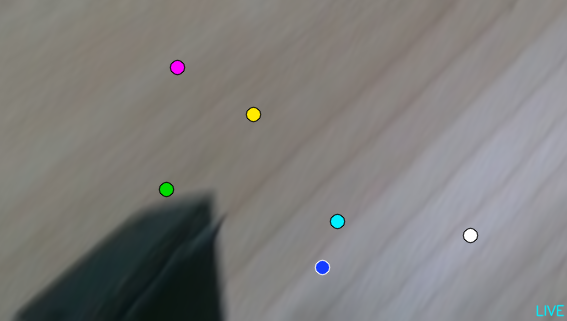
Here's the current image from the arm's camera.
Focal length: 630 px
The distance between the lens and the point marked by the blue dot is 13.2 cm.
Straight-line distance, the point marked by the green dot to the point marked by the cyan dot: 4.0 cm.
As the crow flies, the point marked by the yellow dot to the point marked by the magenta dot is 2.4 cm.
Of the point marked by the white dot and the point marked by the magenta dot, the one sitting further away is the point marked by the magenta dot.
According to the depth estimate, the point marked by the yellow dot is 15.2 cm from the camera.
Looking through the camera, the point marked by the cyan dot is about 13.6 cm away.
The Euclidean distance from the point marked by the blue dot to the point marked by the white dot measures 3.2 cm.
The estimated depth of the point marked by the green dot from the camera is 14.8 cm.
